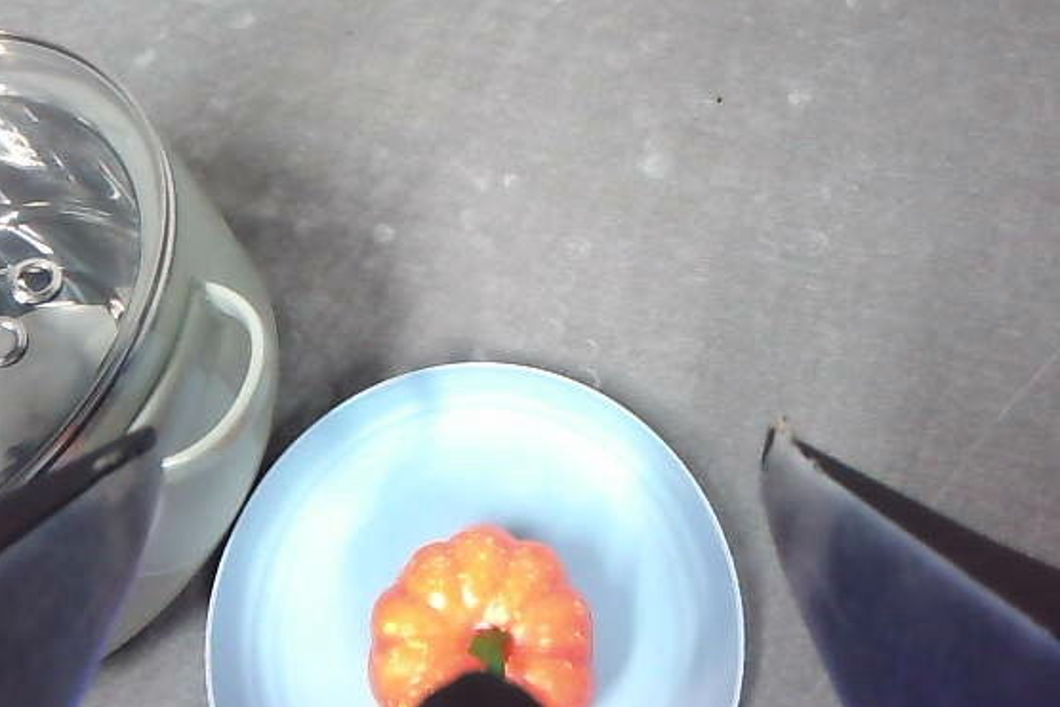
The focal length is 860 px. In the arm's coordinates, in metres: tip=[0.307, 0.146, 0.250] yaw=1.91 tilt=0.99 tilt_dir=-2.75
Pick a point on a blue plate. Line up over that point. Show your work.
Blue plate: pixel (439, 450)
Spot straight below the gripper: (504, 681)
Error right in the picture ≈ -0.028 m
Error up in the picture ≈ 0.101 m
Picture right, in the arm's axes = (cos(yaw), sin(yaw)) = (cos(1.91), sin(1.91)) = (-0.333, 0.943)
Picture up, in the arm's axes = (-sin(yaw), cos(yaw)) = (-0.943, -0.333)
Move = error right × picture right + error up × picture up = -0.028 × (-0.333, 0.943) + 0.101 × (-0.943, -0.333) = (-0.086, -0.060) m
Goal = tip + move = (0.307, 0.146) + (-0.086, -0.060) = (0.221, 0.086) m
Distance to move = √((-0.086)² + (-0.060)²) = 0.105 m
Already lined up (within 0.02 m)? 0.105 ≥ 0.02, so no
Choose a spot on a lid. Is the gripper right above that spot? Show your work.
Lid: pixel (6, 260)
Spot straight below the gripper: (504, 681)
Error right in the picture ≈ -0.224 m
Error up in the picture ≈ 0.181 m
Picture right, in the arm's axes = (cos(yaw), sin(yaw)) = (cos(1.91), sin(1.91)) = (-0.333, 0.943)
Picture up, in the arm's axes = (-sin(yaw), cos(yaw)) = (-0.943, -0.333)
Move = error right × picture right + error up × picture up = -0.224 × (-0.333, 0.943) + 0.181 × (-0.943, -0.333) = (-0.096, -0.272) m
Goal = tip + move = (0.307, 0.146) + (-0.096, -0.272) = (0.211, -0.126) m
Distance to move = √((-0.096)² + (-0.272)²) = 0.288 m
Lined up (within 0.02 m)? 0.288 ≥ 0.02, so no
